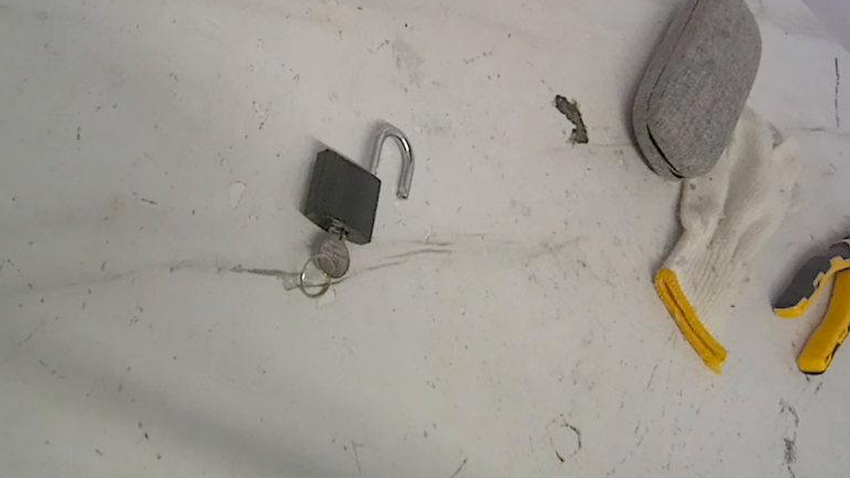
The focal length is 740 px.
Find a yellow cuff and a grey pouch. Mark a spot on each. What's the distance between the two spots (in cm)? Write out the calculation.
Yellow cuff: at (698, 332), depth ≈ 43.5 cm
Grey pouch: at (698, 77), depth ≈ 44.7 cm
Gap across the image ≈ 14.3 cm
Depth gap = 44.7 − 43.5 = 1.2 cm
Straight-line distance = √(gap across the image² + depth gap²) = √(14.3² + 1.2²) = 14.4 cm
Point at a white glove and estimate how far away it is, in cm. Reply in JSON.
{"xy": [734, 205], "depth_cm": 47.5}
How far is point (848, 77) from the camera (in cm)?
66.1
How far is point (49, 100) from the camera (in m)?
0.265
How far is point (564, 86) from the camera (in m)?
0.431
